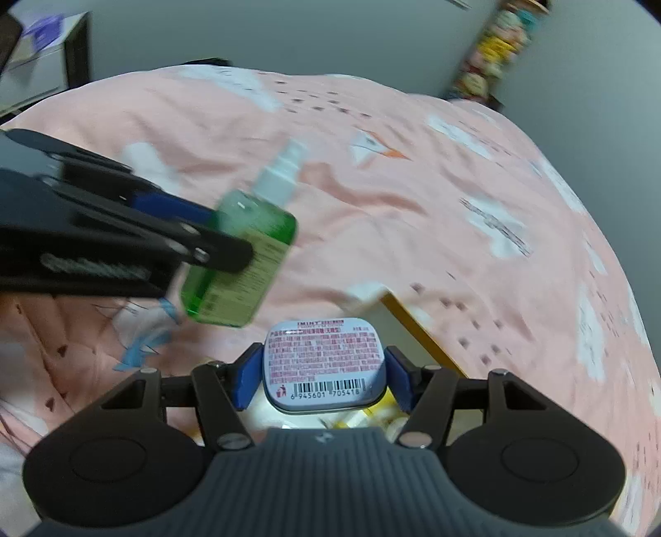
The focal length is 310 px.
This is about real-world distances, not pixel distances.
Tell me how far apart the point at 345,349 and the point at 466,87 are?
216.7 centimetres

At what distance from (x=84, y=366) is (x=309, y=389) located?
0.902ft

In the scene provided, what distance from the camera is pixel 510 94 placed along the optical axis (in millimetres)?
1491

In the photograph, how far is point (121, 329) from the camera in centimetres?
27.4

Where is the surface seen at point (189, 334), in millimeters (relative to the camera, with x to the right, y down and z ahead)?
(-140, 56, 290)

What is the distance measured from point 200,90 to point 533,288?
0.60 meters

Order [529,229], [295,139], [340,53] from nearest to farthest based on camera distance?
1. [295,139]
2. [529,229]
3. [340,53]

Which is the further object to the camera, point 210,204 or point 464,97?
point 464,97

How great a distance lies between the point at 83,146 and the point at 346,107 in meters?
0.50

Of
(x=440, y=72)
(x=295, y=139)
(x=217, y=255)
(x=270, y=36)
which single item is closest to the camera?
(x=217, y=255)

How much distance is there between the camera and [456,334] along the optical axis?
0.36 metres

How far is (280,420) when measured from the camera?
9.32 inches

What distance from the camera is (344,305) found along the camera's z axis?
0.35 m

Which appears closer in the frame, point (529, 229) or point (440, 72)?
point (529, 229)

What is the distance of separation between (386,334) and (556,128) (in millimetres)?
1952

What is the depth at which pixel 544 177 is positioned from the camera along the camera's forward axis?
817 mm

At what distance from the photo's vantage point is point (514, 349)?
39.1cm

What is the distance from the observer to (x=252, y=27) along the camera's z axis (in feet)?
3.05

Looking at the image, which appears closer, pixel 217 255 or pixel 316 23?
pixel 217 255

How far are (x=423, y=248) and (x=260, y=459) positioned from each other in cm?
39.1

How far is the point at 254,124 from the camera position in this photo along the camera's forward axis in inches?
14.77

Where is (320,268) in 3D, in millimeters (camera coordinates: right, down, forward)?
(-8, -13, 365)

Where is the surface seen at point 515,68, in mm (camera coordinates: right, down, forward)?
(1204, -1348, 1361)
